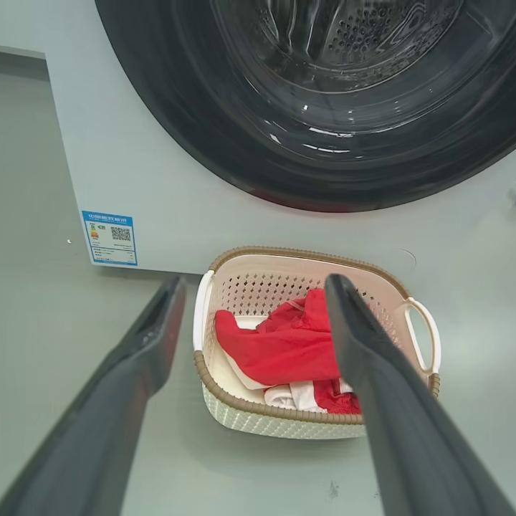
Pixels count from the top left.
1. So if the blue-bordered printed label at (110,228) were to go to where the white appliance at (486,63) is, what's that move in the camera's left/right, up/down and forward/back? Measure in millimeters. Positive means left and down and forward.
[-468, -164, -142]
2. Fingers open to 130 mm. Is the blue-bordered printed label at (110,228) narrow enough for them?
Yes
